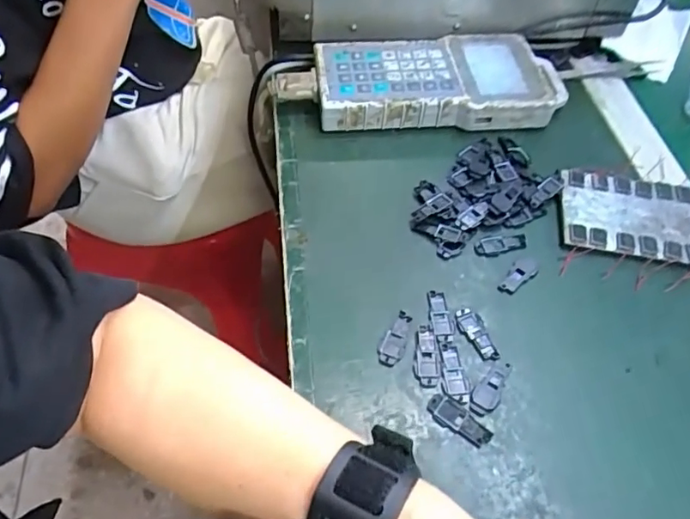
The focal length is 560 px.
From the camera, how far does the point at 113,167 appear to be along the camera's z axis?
621 millimetres

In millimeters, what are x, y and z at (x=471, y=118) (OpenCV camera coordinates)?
(109, -121, 484)

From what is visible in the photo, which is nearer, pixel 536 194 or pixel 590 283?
pixel 590 283

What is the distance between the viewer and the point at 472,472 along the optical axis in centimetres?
32.3

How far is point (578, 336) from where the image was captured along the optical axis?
37.7 cm

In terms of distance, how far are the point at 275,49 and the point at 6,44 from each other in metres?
0.234

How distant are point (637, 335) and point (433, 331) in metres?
0.137

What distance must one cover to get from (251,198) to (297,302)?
323 millimetres

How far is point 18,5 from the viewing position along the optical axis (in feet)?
1.638

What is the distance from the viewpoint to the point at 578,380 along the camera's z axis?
1.178 feet

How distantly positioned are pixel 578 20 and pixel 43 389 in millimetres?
547

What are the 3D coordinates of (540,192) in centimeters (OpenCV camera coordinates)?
(15.4, -5.3, 44.6)

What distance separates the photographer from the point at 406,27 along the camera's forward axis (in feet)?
1.779

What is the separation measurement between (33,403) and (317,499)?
12.1 cm

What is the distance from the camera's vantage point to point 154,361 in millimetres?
271

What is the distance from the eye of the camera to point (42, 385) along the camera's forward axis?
0.739 feet

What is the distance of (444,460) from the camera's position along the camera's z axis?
12.84 inches

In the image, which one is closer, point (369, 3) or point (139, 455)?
point (139, 455)

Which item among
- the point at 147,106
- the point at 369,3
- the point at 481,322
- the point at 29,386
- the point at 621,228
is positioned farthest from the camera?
the point at 147,106

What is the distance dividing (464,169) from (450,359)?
17.0cm

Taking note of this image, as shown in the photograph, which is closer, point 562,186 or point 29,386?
point 29,386

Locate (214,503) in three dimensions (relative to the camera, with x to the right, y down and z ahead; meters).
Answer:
(-0.060, 0.113, 0.262)

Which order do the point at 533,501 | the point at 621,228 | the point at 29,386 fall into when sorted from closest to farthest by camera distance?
the point at 29,386 → the point at 533,501 → the point at 621,228
